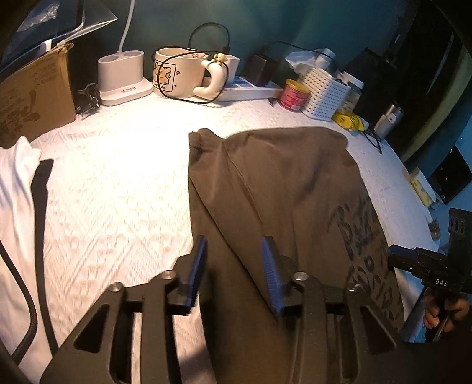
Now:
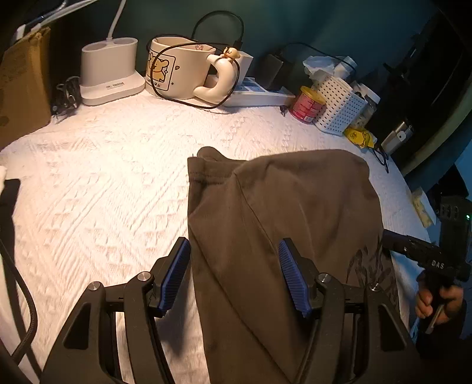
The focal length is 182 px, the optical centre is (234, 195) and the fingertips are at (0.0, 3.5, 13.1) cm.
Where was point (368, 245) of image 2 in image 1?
[348, 204]
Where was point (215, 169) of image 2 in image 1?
[209, 142]
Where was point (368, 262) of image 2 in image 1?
[351, 219]
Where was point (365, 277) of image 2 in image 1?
[350, 233]
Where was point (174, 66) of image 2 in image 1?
[175, 71]
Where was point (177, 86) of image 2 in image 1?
[179, 87]
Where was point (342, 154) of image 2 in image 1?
[320, 130]
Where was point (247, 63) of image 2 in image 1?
[235, 64]
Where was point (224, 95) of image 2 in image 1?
[217, 91]
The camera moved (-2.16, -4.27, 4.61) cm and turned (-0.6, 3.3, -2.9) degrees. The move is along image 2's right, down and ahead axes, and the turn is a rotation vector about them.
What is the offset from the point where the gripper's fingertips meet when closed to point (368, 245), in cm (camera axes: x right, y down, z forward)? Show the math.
Match in image 1: (348, 204)
Lens distortion: too large to triangulate
Estimated depth: about 16.7 cm
Right of the camera: about 15.9 cm
Down from the camera: about 6.0 cm
From the fingertips = (right, down, depth) - fingertips = (15.9, 6.0, 16.7) - (0.0, 3.5, 13.1) = (15.9, 2.5, 3.6) cm
Would closing now pinch that exact spot? no
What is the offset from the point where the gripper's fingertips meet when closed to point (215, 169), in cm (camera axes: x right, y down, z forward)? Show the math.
Match in image 1: (209, 142)
Lens distortion: too large to triangulate
Estimated depth: about 14.9 cm
Right of the camera = (x - centre x) * depth / focal length = (215 - 234) * 14.9 / 182 = -1.6 cm
Down from the camera = (y - centre y) * depth / focal length = (169 - 195) * 14.9 / 182 = -2.1 cm
From the fingertips = (right, down, depth) - fingertips = (-1.6, -2.1, 14.9) - (0.0, 3.5, 13.1) = (-1.6, -5.6, 1.8) cm
Would closing now pinch that exact spot? no
